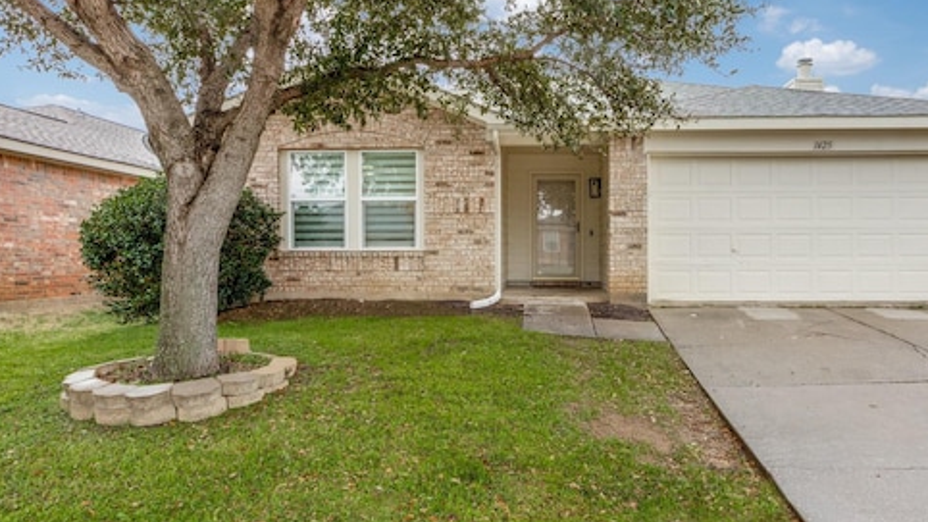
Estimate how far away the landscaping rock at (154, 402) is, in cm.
366.6
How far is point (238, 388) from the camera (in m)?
3.960
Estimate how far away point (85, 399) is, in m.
3.742
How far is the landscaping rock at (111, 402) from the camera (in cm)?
364.5
